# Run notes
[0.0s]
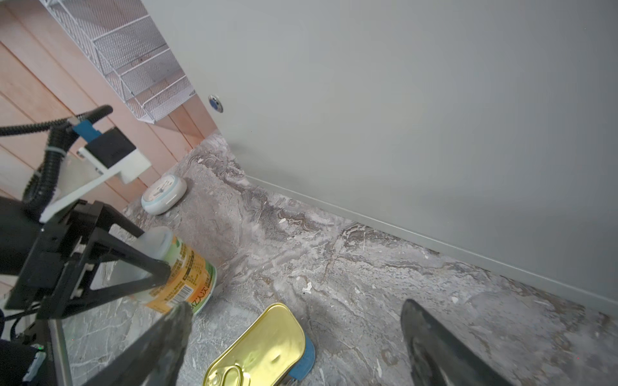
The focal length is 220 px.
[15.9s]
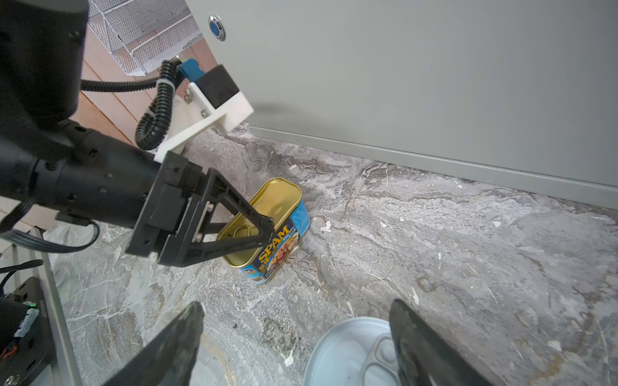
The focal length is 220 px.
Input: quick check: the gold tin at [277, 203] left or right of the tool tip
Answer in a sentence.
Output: I'm going with left.
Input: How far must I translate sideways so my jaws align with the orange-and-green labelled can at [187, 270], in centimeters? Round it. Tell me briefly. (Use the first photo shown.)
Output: Roughly 12cm left.
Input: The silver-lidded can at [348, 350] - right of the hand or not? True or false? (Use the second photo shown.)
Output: true
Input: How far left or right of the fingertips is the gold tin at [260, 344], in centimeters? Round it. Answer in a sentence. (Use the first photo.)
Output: My estimate is 3cm left.
